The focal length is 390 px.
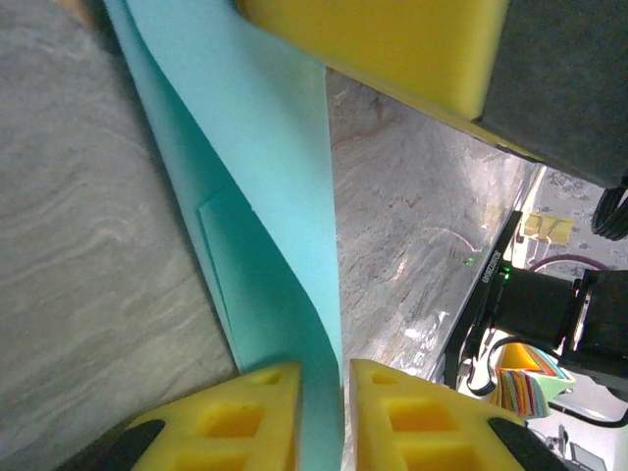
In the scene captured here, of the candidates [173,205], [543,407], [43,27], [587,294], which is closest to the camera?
[43,27]

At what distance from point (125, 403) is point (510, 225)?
0.396m

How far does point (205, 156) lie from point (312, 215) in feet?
0.104

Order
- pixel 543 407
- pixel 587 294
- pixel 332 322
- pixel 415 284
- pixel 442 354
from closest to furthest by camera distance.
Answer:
pixel 332 322 < pixel 415 284 < pixel 442 354 < pixel 587 294 < pixel 543 407

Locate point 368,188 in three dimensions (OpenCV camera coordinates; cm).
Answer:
(1.6, -1.5, 12.2)

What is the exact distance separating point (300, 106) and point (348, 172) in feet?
0.108

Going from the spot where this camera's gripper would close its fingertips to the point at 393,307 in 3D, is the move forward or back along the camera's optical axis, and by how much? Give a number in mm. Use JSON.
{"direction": "forward", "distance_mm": 76}

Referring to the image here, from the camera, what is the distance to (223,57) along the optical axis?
2.41 inches

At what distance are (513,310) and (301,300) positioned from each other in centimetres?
30.3

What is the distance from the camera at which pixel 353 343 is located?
5.60 inches

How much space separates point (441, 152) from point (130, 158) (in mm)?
142

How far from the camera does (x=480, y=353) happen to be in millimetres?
333

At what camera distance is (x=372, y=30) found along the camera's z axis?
51 mm

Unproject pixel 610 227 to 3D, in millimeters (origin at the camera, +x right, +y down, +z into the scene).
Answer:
(103, -3, 134)

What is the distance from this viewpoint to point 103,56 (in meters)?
0.050

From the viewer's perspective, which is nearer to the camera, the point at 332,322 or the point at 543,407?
the point at 332,322

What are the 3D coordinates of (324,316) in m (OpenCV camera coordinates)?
(0.001, 0.018, 0.089)

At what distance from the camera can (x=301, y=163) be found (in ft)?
0.270

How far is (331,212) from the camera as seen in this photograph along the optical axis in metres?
0.097

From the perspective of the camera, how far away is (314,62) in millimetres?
79

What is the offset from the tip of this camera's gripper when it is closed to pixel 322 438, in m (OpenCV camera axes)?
(0.000, 0.015, 0.002)

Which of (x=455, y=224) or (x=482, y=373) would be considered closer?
(x=455, y=224)

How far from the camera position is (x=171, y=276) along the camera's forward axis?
68 mm

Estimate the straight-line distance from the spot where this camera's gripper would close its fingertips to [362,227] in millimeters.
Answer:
51

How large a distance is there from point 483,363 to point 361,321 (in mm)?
235

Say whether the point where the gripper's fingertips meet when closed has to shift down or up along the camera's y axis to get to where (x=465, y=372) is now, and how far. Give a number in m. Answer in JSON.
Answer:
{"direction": "down", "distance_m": 0.077}

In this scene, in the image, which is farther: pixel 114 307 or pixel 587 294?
pixel 587 294
